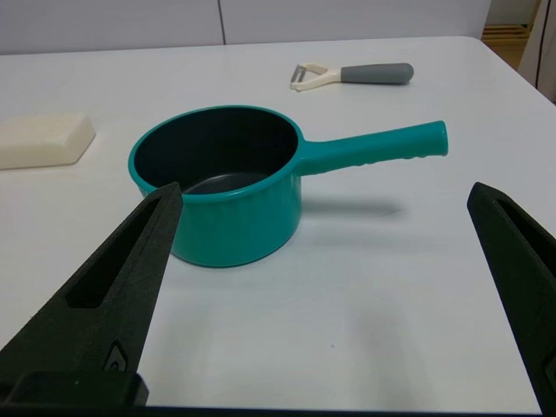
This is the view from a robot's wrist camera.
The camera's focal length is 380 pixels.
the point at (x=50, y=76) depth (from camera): 21.1 in.
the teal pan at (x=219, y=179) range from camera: 12.7 in.
